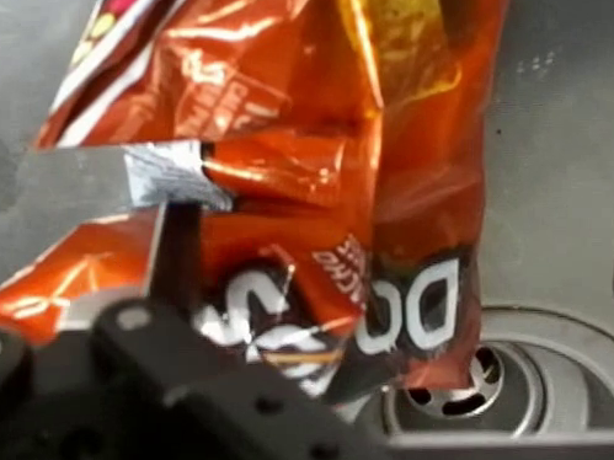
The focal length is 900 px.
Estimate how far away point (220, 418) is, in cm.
8.9
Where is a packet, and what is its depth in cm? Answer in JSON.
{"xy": [283, 54], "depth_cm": 16.1}
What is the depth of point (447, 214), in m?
0.201
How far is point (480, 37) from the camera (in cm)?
18.6
